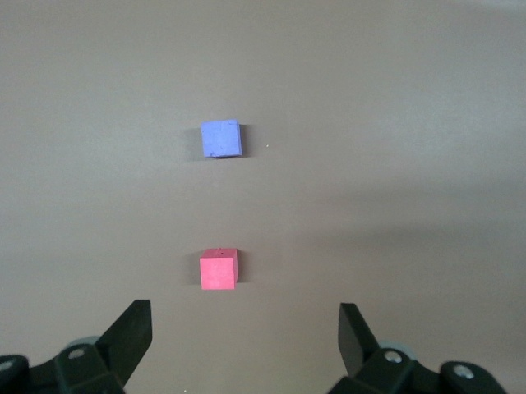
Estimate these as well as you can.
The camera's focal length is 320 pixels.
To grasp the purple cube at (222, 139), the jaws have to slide left.
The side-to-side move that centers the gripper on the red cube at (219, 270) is 7.3 centimetres to the left.
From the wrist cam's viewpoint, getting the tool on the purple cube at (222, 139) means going up.
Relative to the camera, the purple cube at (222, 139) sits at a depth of 54.0 centimetres.
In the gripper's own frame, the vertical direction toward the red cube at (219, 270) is down.
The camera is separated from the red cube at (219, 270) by 56.8 centimetres.
